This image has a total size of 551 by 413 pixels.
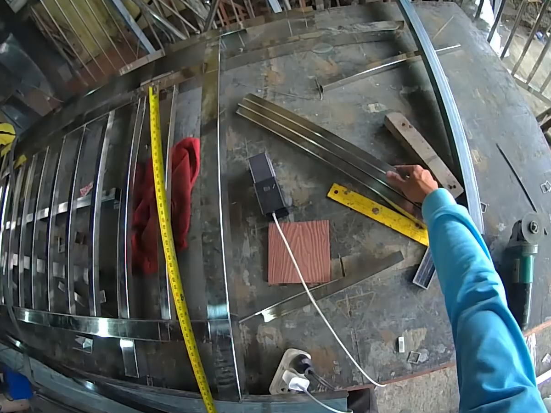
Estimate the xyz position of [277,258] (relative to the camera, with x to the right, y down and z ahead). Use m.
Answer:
(0.003, 0.118, 0.641)

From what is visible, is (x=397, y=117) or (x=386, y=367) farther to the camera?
(x=397, y=117)

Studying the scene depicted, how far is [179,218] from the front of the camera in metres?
0.723

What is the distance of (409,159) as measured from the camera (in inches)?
25.29

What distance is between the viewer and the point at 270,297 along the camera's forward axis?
0.628 metres

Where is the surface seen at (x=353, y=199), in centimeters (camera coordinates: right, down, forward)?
(18.3, -1.6, 64.7)

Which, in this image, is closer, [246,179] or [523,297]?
[523,297]

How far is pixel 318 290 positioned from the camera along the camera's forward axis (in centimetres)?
58.2

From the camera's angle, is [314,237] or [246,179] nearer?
[314,237]

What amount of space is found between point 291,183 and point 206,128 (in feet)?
0.816

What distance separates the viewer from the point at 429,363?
49.3 cm

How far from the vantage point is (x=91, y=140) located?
0.975 meters

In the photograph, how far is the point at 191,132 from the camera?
0.828 metres

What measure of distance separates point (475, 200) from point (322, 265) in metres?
0.396

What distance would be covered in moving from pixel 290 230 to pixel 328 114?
33.4 cm

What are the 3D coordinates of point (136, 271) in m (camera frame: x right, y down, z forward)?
(-0.390, 0.178, 0.711)

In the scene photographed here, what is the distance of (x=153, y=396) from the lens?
20.24 inches

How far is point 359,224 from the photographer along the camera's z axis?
630mm

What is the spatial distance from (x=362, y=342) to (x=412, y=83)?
719mm

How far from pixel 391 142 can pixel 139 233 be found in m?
0.720

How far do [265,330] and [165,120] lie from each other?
1.979 feet
